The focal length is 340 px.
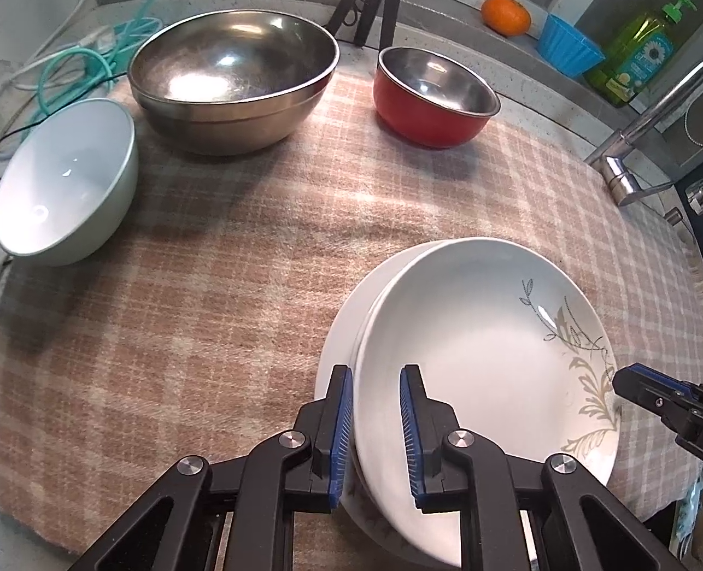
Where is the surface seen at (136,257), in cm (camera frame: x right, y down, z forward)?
(-13.5, -1.8, 18.0)

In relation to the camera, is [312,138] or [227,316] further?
[312,138]

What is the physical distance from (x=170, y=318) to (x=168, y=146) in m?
0.133

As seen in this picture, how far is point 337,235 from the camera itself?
21.3 centimetres

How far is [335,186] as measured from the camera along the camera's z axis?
0.228 m

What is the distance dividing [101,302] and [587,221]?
440 mm

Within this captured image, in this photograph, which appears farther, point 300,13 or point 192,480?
point 300,13

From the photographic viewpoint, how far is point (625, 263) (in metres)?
0.295

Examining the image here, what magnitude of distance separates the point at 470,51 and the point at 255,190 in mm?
381

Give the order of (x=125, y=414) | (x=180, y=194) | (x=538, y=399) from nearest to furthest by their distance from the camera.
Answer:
1. (x=125, y=414)
2. (x=538, y=399)
3. (x=180, y=194)

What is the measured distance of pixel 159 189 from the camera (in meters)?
0.197

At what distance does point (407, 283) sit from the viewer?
15.9 cm

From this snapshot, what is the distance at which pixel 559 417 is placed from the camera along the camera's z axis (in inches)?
6.71

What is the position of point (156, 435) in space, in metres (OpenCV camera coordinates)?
(-0.108, 0.081, 0.148)

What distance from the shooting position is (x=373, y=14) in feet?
1.036

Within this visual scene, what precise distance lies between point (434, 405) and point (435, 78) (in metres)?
0.300

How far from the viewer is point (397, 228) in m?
0.223

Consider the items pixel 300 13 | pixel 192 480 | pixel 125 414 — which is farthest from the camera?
pixel 300 13

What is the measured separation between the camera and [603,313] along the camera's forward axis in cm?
25.4

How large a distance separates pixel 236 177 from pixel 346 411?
17.7cm

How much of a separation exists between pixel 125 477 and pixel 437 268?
21.1cm

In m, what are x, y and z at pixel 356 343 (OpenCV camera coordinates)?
(0.002, 0.025, 0.141)
